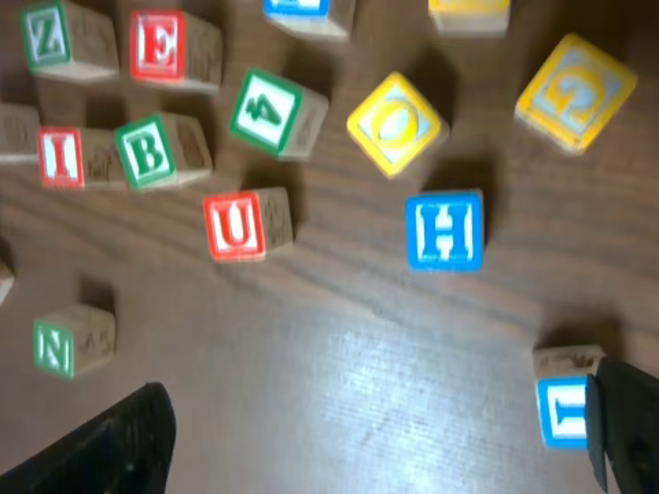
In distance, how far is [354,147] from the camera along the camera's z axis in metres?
0.216

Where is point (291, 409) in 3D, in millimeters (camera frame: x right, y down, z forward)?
(-21, 92, 256)

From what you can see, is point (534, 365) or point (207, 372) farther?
point (207, 372)

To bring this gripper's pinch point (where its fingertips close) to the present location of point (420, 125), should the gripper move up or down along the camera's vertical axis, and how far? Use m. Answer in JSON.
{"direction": "up", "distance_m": 0.082}

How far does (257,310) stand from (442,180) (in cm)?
12.4

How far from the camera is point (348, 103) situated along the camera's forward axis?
214 millimetres

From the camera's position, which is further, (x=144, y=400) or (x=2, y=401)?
(x=2, y=401)

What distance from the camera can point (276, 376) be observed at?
0.256 metres

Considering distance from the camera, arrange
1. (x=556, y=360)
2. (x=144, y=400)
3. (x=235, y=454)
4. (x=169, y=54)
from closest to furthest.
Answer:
1. (x=144, y=400)
2. (x=556, y=360)
3. (x=169, y=54)
4. (x=235, y=454)

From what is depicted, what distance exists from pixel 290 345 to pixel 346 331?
3.5 centimetres

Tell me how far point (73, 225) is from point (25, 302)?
75 mm

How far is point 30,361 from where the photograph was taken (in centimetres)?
32.9

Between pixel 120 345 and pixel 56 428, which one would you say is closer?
pixel 120 345

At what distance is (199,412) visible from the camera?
0.923 feet

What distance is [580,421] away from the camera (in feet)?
0.558

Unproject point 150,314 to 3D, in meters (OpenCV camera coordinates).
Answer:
(-0.109, 0.041, 0.282)

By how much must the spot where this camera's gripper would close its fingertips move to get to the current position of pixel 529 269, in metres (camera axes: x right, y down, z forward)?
(0.083, -0.024, 0.101)

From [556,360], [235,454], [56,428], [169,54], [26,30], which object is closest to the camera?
[556,360]

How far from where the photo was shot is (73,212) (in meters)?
0.290

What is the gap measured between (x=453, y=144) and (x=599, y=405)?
0.136 meters

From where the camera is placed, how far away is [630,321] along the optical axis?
183mm

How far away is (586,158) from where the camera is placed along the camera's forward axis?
0.179m

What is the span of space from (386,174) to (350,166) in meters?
0.018

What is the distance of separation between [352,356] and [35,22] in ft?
0.767

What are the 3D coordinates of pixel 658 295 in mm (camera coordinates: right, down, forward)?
(140, 21, 178)

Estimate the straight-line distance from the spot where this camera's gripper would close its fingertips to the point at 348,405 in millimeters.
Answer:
157

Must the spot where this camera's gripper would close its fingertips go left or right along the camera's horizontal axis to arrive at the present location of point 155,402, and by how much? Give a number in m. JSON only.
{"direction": "left", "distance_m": 0.044}
